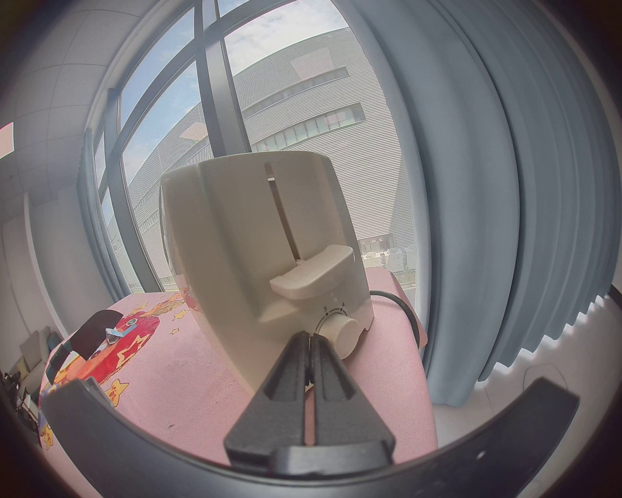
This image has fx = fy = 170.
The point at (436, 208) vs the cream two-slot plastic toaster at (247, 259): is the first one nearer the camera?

No

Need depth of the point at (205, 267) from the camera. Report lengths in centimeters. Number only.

6.3

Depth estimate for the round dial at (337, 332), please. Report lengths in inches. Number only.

3.5

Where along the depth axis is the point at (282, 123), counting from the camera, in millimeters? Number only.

534

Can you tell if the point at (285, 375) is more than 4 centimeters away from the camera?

Yes

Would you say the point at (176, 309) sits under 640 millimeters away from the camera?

Yes

